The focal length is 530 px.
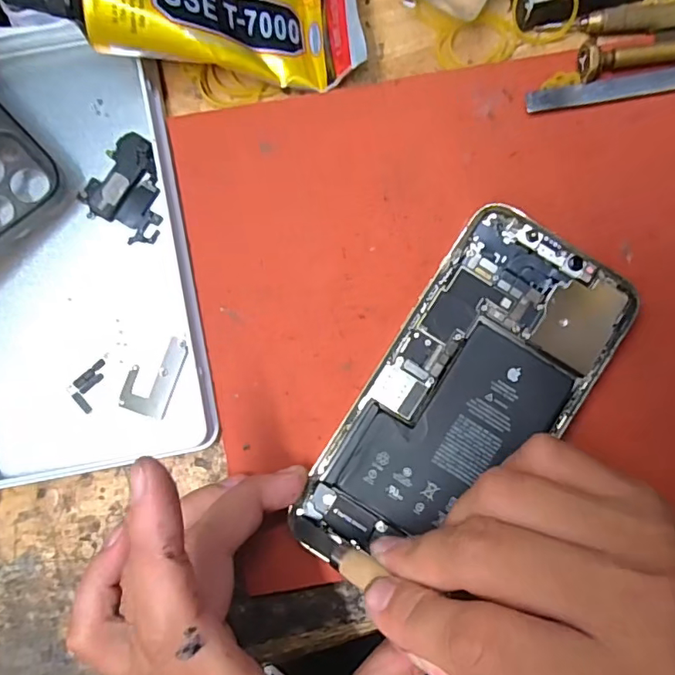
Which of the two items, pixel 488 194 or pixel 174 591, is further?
pixel 488 194

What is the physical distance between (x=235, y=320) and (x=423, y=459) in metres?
0.098

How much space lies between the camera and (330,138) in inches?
9.28

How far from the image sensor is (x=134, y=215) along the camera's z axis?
24.1cm

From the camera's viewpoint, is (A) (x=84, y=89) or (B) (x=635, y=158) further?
(A) (x=84, y=89)

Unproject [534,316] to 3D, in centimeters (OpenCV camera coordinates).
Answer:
(8.1, -0.8, 21.1)

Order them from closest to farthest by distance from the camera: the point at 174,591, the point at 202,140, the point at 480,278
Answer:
the point at 174,591 → the point at 480,278 → the point at 202,140

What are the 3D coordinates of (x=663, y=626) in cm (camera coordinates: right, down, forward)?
(8.3, 7.4, 12.2)

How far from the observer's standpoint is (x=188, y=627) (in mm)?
147

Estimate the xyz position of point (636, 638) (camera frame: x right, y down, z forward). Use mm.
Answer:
(76, 76, 122)

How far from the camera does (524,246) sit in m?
0.216

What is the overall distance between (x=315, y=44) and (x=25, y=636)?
0.279 m

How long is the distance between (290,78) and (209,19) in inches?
1.40

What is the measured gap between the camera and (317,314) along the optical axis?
0.227m

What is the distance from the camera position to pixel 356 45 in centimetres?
22.2

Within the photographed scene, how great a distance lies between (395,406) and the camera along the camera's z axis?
0.700 feet

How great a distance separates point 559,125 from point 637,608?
188mm

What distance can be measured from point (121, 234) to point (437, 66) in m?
0.154

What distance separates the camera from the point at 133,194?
0.792 ft

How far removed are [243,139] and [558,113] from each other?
13.5 cm

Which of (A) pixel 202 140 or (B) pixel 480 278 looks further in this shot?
(A) pixel 202 140

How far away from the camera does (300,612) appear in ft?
0.714

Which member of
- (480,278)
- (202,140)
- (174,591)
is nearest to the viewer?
(174,591)
